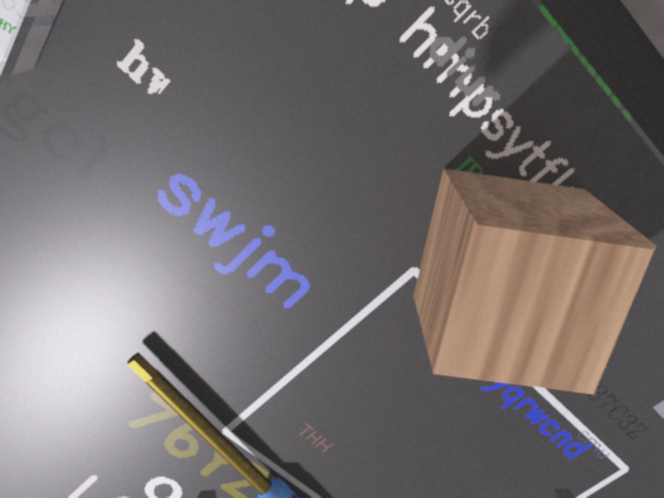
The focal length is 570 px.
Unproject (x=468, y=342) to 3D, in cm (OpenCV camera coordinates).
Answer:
(3.8, 2.6, 15.6)

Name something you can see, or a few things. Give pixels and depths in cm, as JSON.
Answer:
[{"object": "cube", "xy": [526, 281], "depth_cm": 14.8}, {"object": "screwdriver", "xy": [209, 431], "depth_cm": 21.9}]

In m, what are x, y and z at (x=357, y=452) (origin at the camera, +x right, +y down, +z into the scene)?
(0.011, 0.085, 0.235)

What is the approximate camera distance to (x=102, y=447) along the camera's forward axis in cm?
23.5

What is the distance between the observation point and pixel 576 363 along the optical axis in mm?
159

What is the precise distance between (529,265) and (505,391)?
93mm

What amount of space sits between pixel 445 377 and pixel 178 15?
6.21 inches

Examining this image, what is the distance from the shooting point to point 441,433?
0.757 feet

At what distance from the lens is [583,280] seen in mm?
148

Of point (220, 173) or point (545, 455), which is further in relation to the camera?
point (545, 455)

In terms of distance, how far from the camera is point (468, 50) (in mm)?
170

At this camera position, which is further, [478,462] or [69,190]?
[478,462]

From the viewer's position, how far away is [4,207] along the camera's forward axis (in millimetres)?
192

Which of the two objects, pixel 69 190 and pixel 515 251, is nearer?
pixel 515 251

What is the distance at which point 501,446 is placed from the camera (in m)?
0.233

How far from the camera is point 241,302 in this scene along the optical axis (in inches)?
8.13

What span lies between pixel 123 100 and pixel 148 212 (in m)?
0.037

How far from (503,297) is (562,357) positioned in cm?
2.7
